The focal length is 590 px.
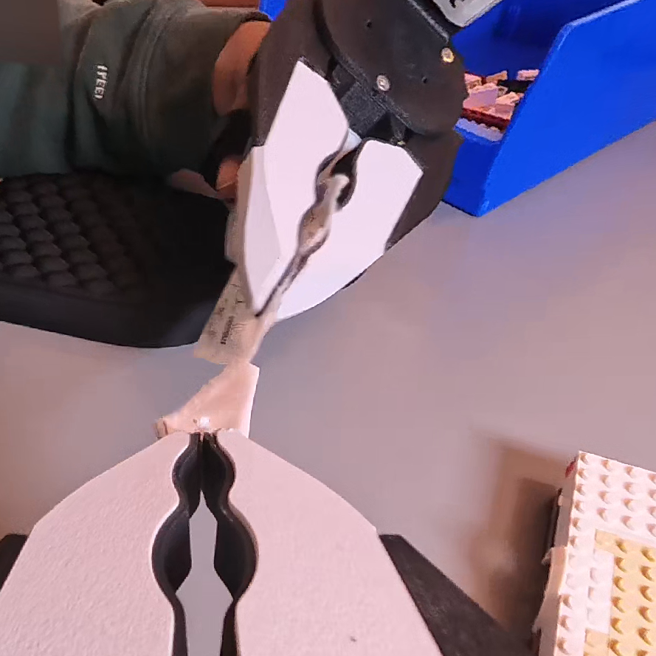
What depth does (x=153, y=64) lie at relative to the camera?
1.128 feet

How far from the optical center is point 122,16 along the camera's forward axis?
1.137 feet

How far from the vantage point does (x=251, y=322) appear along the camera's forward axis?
8.57 inches

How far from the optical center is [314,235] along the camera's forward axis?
0.23 metres

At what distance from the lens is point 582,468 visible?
23.9cm

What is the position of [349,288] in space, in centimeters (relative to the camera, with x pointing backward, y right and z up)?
(-35.3, 0.8, 1.8)

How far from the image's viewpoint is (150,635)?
67 mm

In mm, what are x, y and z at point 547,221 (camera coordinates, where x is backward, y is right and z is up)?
(-426, 127, 57)

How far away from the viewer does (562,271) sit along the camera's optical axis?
1.260 ft

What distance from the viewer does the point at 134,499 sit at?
0.10m

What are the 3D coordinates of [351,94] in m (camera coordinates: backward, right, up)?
(-0.263, 0.005, 0.085)

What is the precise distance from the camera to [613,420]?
295 mm
